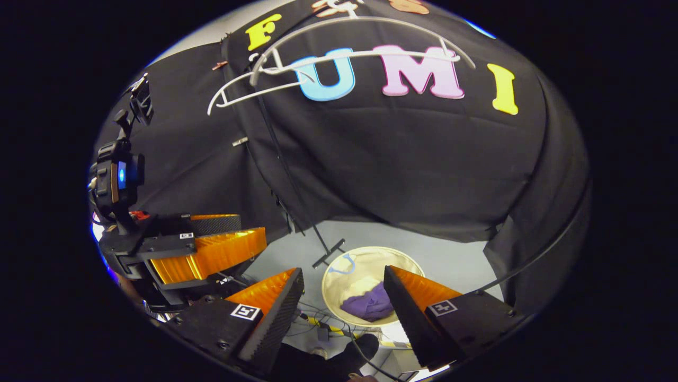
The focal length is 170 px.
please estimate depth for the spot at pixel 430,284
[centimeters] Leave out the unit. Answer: 10
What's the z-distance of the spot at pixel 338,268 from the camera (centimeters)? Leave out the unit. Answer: 64
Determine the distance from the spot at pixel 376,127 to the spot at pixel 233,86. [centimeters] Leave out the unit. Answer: 90
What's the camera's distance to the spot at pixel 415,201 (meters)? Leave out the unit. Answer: 0.97
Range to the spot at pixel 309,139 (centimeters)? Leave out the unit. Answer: 89
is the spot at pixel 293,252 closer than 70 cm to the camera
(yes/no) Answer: No.
